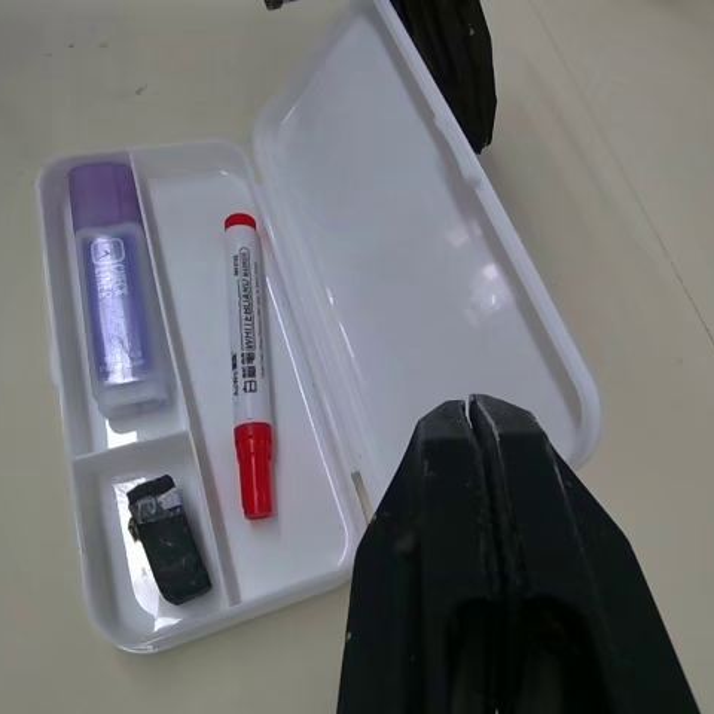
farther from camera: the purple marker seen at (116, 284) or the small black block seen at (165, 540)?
The farther one is the purple marker.

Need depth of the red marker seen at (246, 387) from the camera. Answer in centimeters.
The camera is 21.7 cm from the red marker seen at (246, 387).

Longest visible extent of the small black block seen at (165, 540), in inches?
It comes to about 1.6 in.

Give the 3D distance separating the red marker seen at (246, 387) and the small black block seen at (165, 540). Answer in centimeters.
Close to 5.9 cm.

